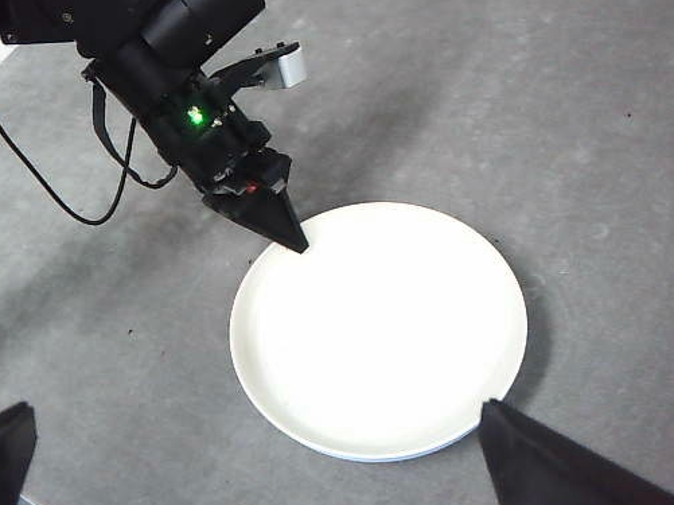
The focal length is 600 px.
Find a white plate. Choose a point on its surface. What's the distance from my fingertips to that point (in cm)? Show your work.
Where the fingertips would meet: pixel (261, 419), depth ≈ 12.3 cm
White plate: pixel (376, 340), depth ≈ 45.3 cm
Ahead = object depth - fingertip depth = 45.3 - 12.3 = 33.0 cm
Right of the fingertips ≈ 8.8 cm
Down from the fingertips ≈ 2.0 cm
Total distance = √(ahead² + right² + down²) = √(33.0² + 8.8² + 2.0²) = 34.2 cm
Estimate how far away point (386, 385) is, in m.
0.43
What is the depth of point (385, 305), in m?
0.47
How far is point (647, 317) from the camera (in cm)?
41.0
